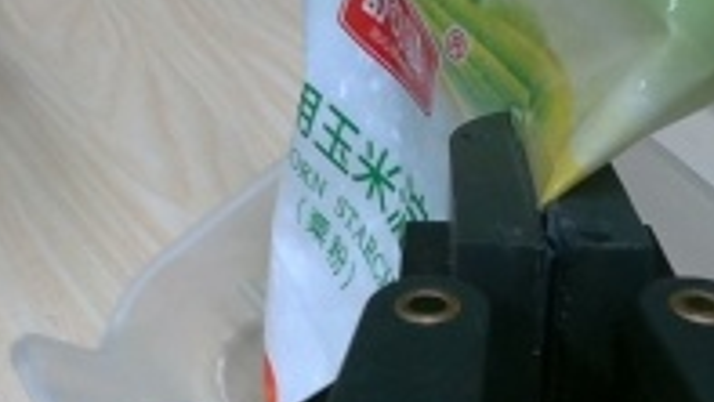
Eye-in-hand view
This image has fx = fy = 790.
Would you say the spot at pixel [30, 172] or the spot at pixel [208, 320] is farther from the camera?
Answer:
the spot at pixel [30, 172]
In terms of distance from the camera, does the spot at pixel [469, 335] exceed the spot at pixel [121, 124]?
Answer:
no
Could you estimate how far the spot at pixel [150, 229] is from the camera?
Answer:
11.5 inches
